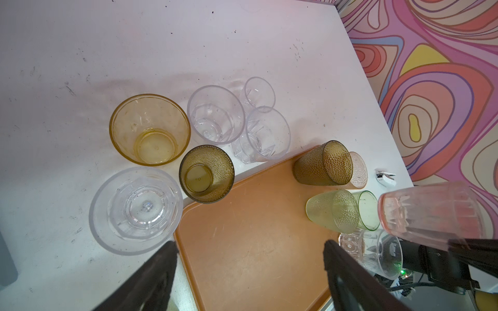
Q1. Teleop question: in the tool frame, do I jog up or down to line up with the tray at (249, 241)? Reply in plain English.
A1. Go down.

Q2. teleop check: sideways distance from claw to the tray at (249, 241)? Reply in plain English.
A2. Roughly 0.2cm right.

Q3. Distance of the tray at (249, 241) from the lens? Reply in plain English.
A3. Roughly 31.1cm from the viewpoint.

